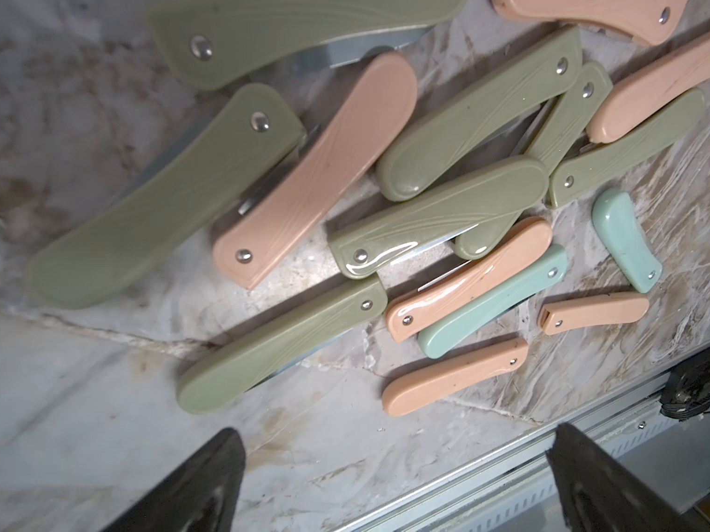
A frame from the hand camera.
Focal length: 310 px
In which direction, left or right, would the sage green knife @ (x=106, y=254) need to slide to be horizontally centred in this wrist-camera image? right
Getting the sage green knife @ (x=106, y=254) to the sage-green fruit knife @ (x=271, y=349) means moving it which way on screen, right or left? right
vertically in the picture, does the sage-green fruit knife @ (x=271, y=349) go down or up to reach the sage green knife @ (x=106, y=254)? up
